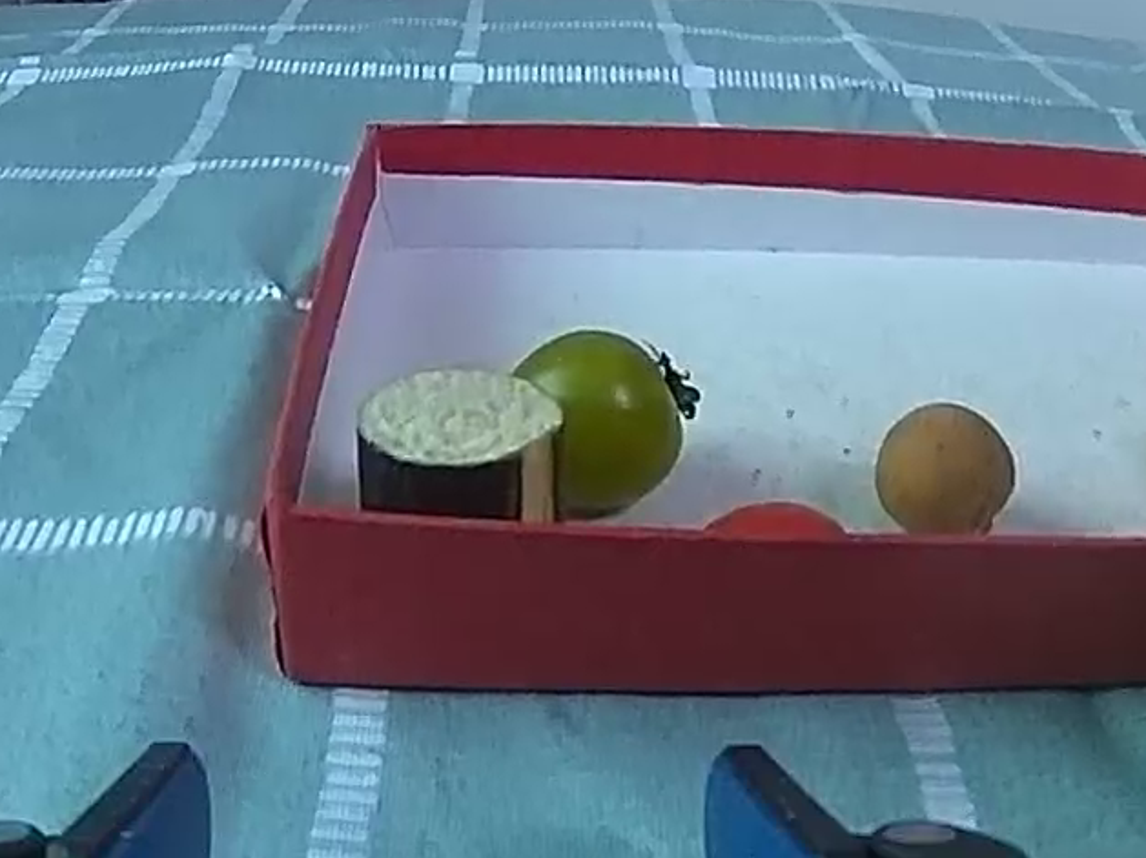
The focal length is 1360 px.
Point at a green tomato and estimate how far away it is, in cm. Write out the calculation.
Pixel: (625, 401)
Opposite edges: (589, 329), (643, 495)
Size in pixels = √((643 - 589)² + (495 - 329)²) = 175 px
Physical size ≈ 3.2 cm
Depth = focal length × physical size / size in pixels = 1360 × 3.2 / 175 = 24.9 cm
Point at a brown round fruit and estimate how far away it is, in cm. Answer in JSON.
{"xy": [939, 467], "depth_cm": 23.5}
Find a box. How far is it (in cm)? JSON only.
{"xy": [828, 286], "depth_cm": 34.2}
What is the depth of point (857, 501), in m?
0.258
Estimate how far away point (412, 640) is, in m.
0.206
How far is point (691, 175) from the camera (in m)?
0.358
